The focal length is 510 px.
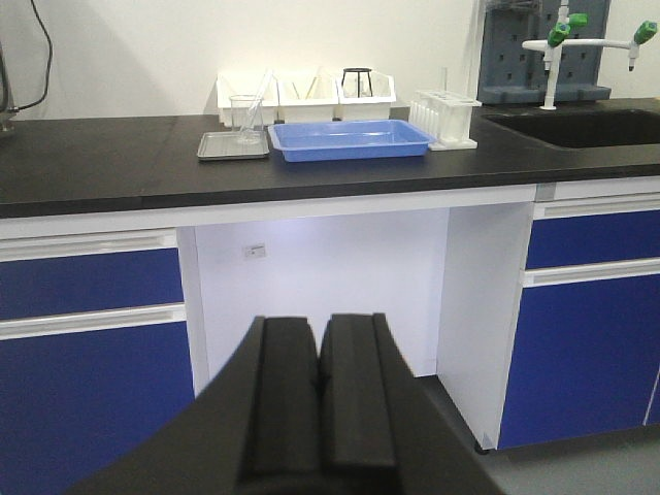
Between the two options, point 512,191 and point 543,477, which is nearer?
point 512,191

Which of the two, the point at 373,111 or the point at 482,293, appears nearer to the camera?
the point at 482,293

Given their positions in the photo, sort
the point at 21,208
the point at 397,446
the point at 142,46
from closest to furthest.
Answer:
the point at 397,446 < the point at 21,208 < the point at 142,46

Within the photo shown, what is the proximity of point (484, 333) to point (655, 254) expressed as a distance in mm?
395

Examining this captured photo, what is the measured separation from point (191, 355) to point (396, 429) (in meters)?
0.950

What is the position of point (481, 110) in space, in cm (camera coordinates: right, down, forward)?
(48.0, -34.5, 149.8)

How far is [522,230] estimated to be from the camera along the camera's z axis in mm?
1016

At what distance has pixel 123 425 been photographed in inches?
39.06

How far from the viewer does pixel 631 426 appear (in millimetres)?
1242

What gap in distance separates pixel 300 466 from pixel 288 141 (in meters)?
1.114

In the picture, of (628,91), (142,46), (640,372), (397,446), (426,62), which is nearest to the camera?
(397,446)

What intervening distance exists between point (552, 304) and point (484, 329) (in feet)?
0.637

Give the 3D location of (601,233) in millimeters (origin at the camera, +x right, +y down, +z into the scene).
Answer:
(565, 11, 1018)

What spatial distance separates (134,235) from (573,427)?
3.545 feet

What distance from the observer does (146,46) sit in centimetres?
141.8

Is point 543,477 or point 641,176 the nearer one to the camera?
point 641,176

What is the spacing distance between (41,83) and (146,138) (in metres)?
0.451

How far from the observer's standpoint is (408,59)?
1555mm

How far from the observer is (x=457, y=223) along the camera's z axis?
130.4 cm

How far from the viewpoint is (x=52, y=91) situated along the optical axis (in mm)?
1420

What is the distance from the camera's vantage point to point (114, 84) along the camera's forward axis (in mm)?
1441

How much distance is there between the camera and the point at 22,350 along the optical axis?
0.896 metres

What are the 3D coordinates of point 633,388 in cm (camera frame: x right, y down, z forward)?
(73.7, 37.4, 119.3)
